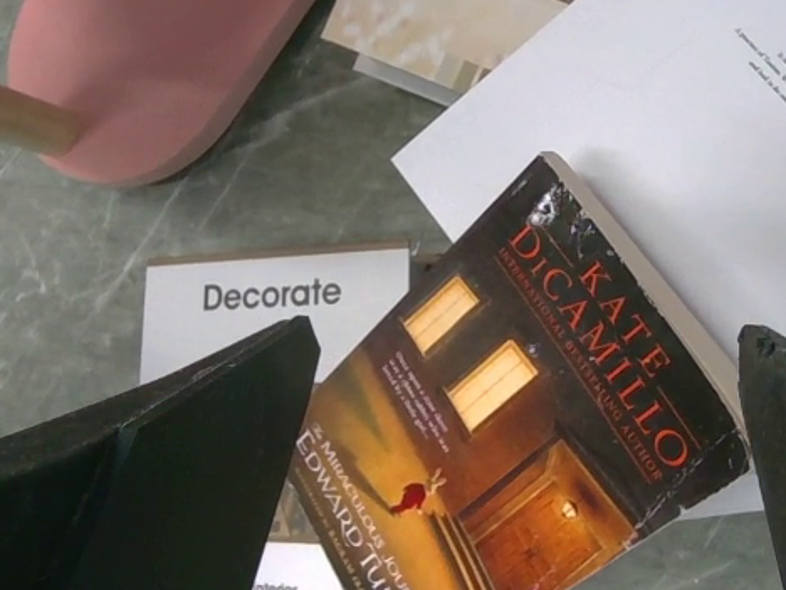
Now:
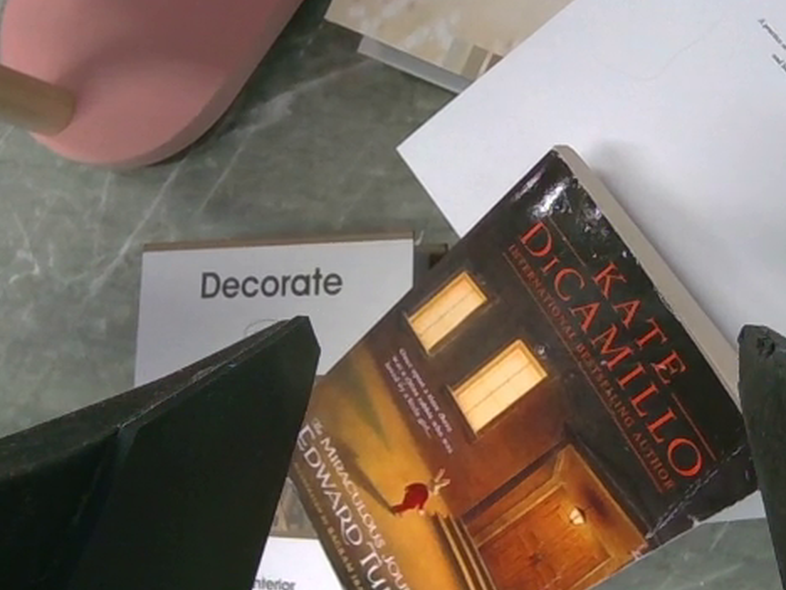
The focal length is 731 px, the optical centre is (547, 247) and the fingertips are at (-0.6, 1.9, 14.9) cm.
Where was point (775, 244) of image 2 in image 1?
[757, 241]
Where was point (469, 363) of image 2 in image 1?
[463, 364]
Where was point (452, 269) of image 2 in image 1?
[445, 273]
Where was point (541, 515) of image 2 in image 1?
[535, 509]
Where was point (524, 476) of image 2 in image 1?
[517, 472]
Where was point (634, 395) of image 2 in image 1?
[621, 389]
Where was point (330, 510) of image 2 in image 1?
[330, 513]
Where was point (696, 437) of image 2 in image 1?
[681, 428]
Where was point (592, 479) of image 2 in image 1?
[583, 473]
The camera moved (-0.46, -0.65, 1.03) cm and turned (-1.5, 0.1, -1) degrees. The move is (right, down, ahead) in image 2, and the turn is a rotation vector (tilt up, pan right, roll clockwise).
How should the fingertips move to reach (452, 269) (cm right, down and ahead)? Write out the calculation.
Same point in image 1: (445, 273)
Lens distortion: small, but the point shifts too little to triangulate reliably
Depth by eye: about 27.8 cm
Right of the camera = (x - centre x) * depth / focal length = (452 - 547) * 27.8 / 731 = -3.6 cm
Down from the camera = (y - centre y) * depth / focal length = (269 - 247) * 27.8 / 731 = 0.8 cm
Offset = (right, down, depth) - fingertips = (-3.6, 0.8, 27.8) - (-0.6, 1.9, 14.9) = (-3.0, -1.1, 12.9) cm
Is that point where the fingertips would close? no
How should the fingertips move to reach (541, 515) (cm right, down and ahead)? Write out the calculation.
Same point in image 1: (535, 509)
Lens distortion: small
Without the rotation = (535, 509) rotated by (1.5, -0.1, 1) degrees = (529, 487)
Shift in y = 487 - 515 = -28 px
Pixels from centre = 487 - 247 = 240 px
Depth = (focal length * move down - pixels from centre * move ahead) / shift = (731 * (-0.65) - 240 * 1.03) / (-28) = (-475.15 - 247.2) / (-28) = -722.35 / (-28) = 25.8 cm
Right of the camera = (x - centre x) * depth / focal length = (541 - 547) * 25.8 / 731 = -0.2 cm
Down from the camera = (y - centre y) * depth / focal length = (515 - 247) * 25.8 / 731 = 9.5 cm
Offset = (right, down, depth) - fingertips = (-0.2, 9.5, 25.8) - (-0.6, 1.9, 14.9) = (0.4, 7.6, 10.9) cm
Is that point where the fingertips would close? no
